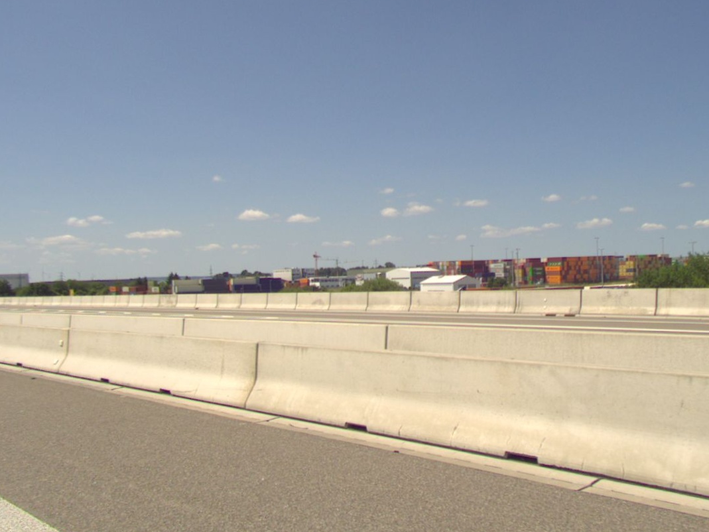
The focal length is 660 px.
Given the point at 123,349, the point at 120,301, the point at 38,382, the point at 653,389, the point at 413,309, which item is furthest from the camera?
the point at 120,301

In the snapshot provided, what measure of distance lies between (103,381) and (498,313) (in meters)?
24.1

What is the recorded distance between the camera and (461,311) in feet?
112

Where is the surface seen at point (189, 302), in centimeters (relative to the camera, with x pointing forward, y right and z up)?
(5637, -1366, -297)

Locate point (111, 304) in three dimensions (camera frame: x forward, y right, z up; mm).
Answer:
(69882, -24827, -3905)

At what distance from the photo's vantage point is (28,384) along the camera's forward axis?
38.5ft

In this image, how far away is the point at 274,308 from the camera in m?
46.7

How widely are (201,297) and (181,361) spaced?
4618cm

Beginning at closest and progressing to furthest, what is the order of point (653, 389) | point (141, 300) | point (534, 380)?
1. point (653, 389)
2. point (534, 380)
3. point (141, 300)

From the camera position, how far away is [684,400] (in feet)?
15.1

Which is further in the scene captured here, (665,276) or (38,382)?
(665,276)

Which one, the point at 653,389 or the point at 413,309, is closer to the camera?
the point at 653,389

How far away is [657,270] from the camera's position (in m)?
73.9

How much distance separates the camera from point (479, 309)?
33.4 m

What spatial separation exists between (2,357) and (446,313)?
2352 centimetres

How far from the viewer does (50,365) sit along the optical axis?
1290 centimetres

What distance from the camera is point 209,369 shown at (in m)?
9.10

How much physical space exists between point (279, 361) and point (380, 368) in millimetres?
1698

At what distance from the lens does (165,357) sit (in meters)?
9.96

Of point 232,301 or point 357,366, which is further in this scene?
point 232,301

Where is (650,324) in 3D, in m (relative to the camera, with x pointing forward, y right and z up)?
(23.50, 10.86, -2.09)

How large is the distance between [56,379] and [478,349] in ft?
25.7

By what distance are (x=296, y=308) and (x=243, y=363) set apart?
1429 inches
